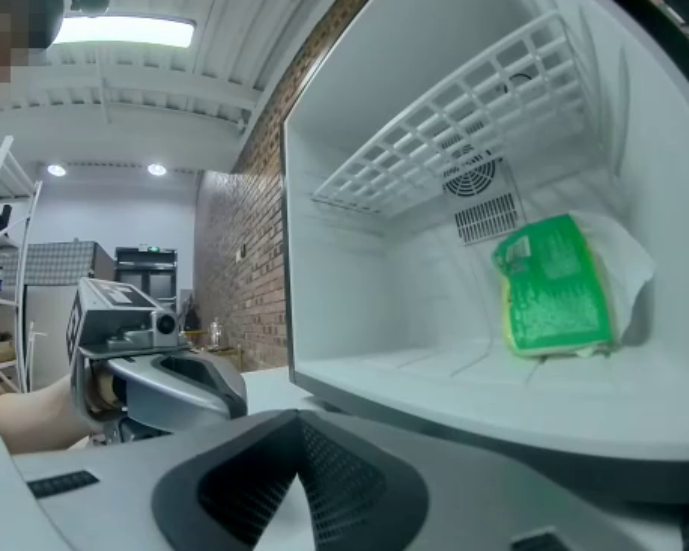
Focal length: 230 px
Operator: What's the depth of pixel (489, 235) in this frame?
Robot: 28.8 centimetres.
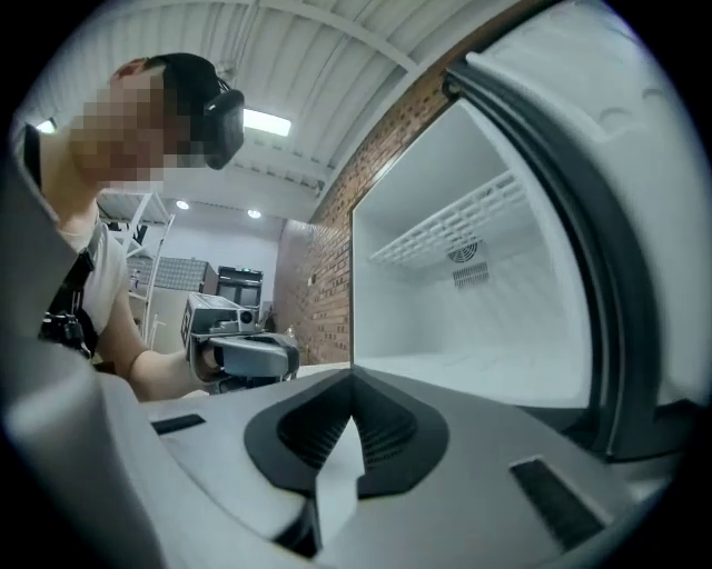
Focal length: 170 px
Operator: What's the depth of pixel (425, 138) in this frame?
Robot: 24.5 centimetres.
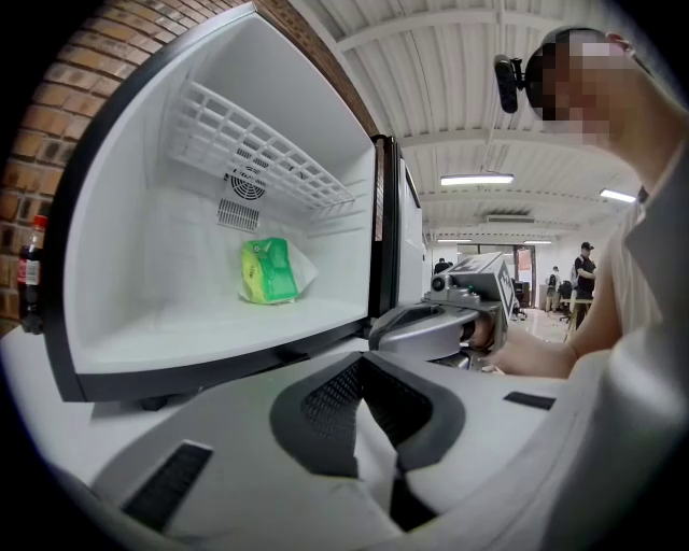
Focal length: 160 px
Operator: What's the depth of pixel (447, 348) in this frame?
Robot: 12.0 centimetres.
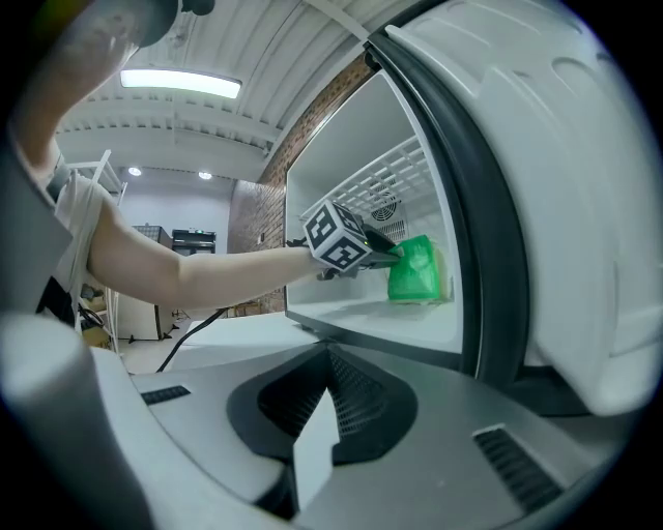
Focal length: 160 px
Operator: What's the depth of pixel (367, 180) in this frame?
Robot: 26.7 centimetres.
